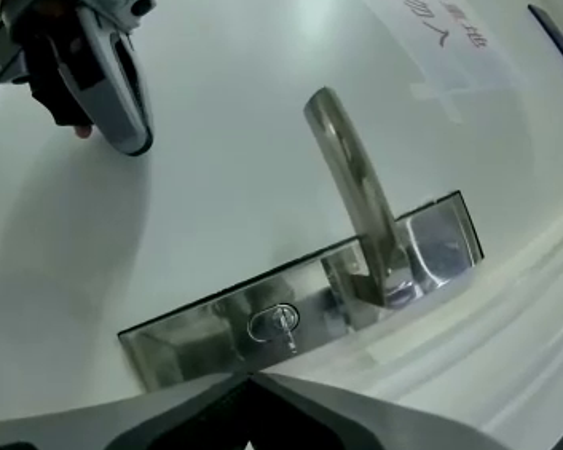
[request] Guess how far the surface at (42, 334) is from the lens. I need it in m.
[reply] ~0.153 m
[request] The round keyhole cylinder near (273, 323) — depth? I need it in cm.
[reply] ~17.2 cm
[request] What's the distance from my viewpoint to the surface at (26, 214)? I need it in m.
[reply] ~0.169 m
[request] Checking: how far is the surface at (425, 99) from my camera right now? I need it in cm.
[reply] ~23.1 cm
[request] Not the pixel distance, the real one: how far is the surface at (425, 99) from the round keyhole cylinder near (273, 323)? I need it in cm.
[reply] ~26.7 cm
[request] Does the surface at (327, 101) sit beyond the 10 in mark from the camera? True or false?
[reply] false
